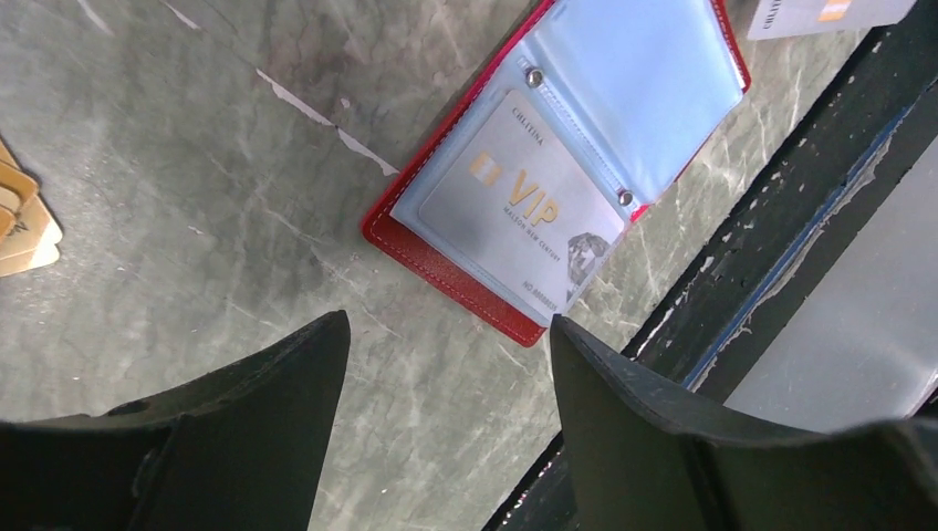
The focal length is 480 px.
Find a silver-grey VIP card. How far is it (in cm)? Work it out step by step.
Position in the image: (516, 207)
Opposite edges: (480, 269), (573, 159)
Apparent span = √((573 - 480)² + (269 - 159)²) = 144 px
Physical span ≈ 5.5 cm
Distance from the camera = focal length × physical span / apparent span = 480 × 5.5 / 144 = 18.3 cm
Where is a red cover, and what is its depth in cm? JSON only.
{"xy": [385, 232], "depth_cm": 16.6}
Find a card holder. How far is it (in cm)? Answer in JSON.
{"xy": [584, 118], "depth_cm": 17.9}
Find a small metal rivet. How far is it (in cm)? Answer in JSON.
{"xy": [535, 74], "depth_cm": 16.3}
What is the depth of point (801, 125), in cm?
25.5
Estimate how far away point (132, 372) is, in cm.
15.0
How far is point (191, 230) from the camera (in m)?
0.141
